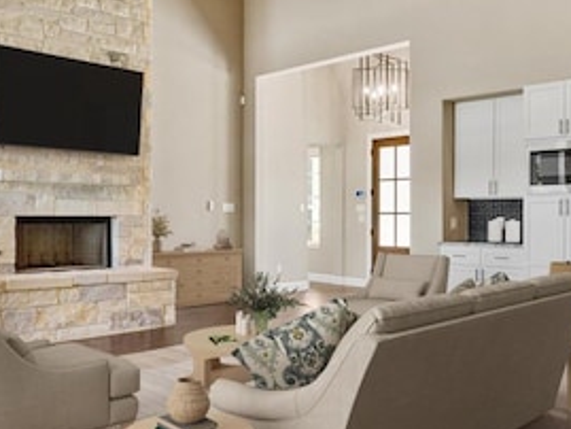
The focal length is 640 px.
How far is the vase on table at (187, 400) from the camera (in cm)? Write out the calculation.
Opposite edges: (187, 377), (187, 424)
Actual span ~ 16.1 cm
Span in the image = 424 - 377 = 47 px
Distance from the camera = focal length * actual span / span in the image = 640 * 16.1 / 47 = 219.2 cm
